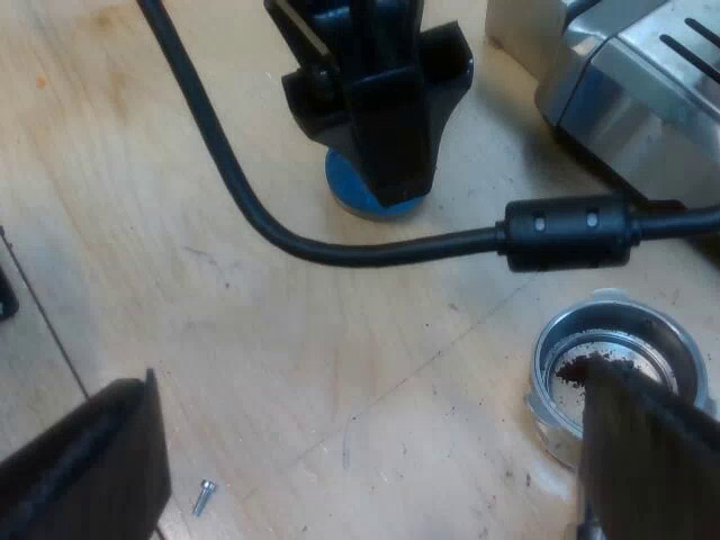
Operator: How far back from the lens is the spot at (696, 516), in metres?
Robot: Around 0.078 m.
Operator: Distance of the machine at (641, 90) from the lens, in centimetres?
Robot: Around 28.0 cm.
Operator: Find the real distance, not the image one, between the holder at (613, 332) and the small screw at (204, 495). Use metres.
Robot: Around 0.169 m.
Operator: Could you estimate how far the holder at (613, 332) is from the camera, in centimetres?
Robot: Around 26.3 cm.
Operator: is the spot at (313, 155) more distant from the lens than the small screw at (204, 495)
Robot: Yep.
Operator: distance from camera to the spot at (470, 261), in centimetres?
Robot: Around 30.8 cm.
